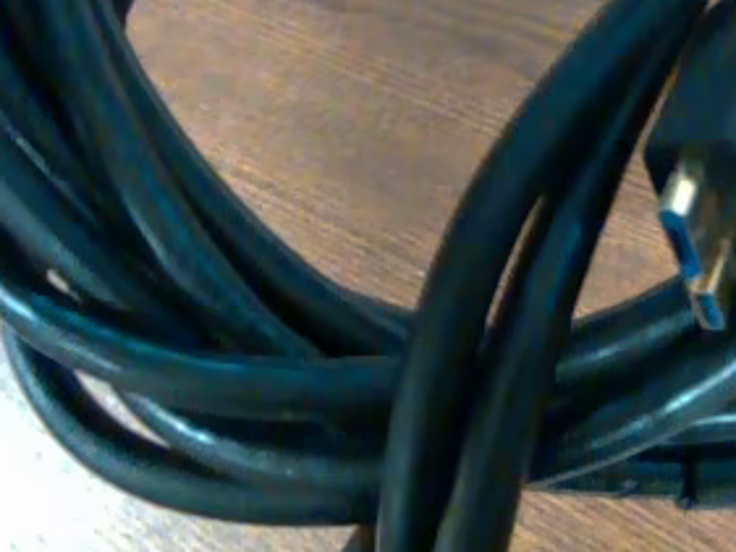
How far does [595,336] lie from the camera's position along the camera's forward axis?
8.2 cm

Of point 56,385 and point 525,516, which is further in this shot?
point 525,516

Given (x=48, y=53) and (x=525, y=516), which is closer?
(x=48, y=53)

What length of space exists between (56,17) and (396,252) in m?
0.158

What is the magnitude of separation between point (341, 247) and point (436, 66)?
0.063 m

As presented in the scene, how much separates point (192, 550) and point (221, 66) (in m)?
0.150

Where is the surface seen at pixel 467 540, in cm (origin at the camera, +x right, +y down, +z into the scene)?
(0.9, 2.3, 7.3)

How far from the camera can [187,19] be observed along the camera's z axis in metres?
0.291

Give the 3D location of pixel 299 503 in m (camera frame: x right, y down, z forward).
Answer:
(-0.007, 0.024, 0.089)

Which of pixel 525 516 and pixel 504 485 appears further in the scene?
pixel 525 516

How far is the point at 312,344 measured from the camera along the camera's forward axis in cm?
8.9

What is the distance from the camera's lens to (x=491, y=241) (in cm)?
7.5

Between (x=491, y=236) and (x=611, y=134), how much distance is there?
14 millimetres

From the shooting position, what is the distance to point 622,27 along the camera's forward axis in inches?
2.94

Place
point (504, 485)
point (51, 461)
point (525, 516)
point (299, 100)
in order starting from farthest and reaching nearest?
point (299, 100)
point (51, 461)
point (525, 516)
point (504, 485)

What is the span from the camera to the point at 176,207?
0.084 meters

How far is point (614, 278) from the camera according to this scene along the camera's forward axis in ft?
0.702

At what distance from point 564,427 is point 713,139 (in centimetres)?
3.1

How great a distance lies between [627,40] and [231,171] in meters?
0.198

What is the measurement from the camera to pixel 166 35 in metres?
0.291

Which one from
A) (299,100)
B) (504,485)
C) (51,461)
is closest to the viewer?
(504,485)

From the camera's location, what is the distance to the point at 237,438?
0.293ft

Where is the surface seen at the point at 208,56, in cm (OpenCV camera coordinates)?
(-5.2, -7.2, 28.2)
